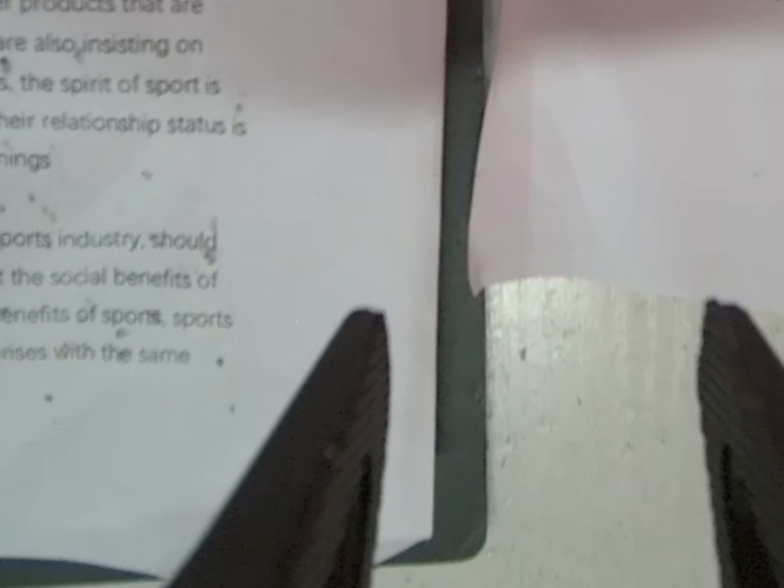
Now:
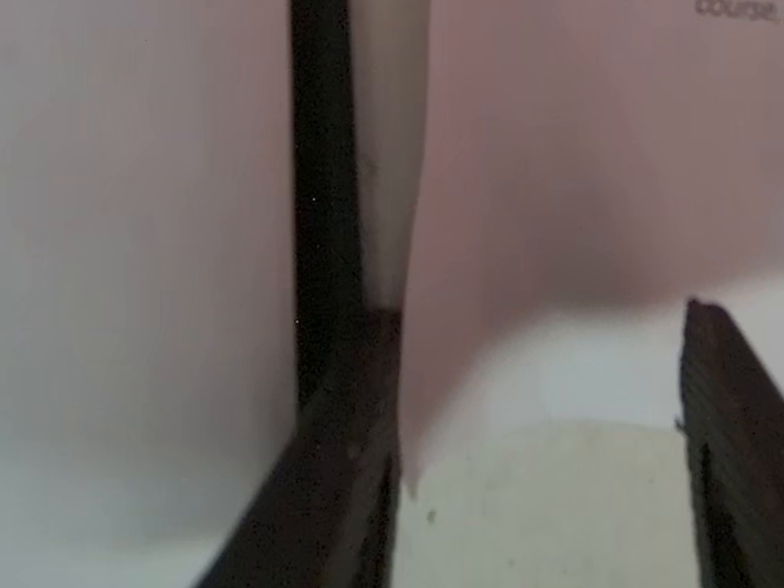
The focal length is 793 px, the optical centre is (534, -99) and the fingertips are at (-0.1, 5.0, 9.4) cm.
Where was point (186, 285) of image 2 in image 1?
[377, 145]
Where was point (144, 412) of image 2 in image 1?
[347, 234]
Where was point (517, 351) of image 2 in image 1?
[566, 226]
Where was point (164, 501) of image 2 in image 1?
[355, 297]
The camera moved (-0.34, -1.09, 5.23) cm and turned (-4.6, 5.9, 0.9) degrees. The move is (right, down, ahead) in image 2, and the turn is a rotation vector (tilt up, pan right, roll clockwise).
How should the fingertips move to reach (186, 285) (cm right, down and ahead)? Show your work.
Match in image 1: (377, 145)
Lens distortion: small
Corrected for the turn = (377, 145) rotated by (4.6, -5.9, -0.9) degrees = (298, 85)
Shift in y = 85 - 285 = -200 px
Pixels from centre = 85 - (-99) = 184 px
Depth = (focal length * move down - pixels from centre * move ahead) / shift = (793 * (-1.09) - 184 * 5.23) / (-200) = (-864.37 - 962.32) / (-200) = -1826.69 / (-200) = 9.1 cm
Right of the camera ≈ -4.0 cm
Down from the camera ≈ 4.1 cm
From the fingertips = (right, down, depth) - fingertips = (-4.0, 4.1, 9.1) - (-0.1, 5.0, 9.4) = (-3.9, -0.9, -0.3) cm
Between the fingers? maybe
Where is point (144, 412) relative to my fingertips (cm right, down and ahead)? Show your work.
Match in image 1: (347, 234)
Lens distortion: small
Corrected for the turn = (347, 234) rotated by (4.6, -5.9, -0.9) degrees = (270, 173)
Shift in y = 173 - 412 = -239 px
Pixels from centre = 173 - (-99) = 272 px
Depth = (focal length * move down - pixels from centre * move ahead) / shift = (793 * (-1.09) - 272 * 5.23) / (-239) = (-864.37 - 1422.56) / (-239) = -2286.93 / (-239) = 9.6 cm
Right of the camera ≈ -4.7 cm
Down from the camera ≈ 5.8 cm
From the fingertips = (right, down, depth) - fingertips = (-4.7, 5.8, 9.6) - (-0.1, 5.0, 9.4) = (-4.6, 0.8, 0.2) cm
Between the fingers? maybe
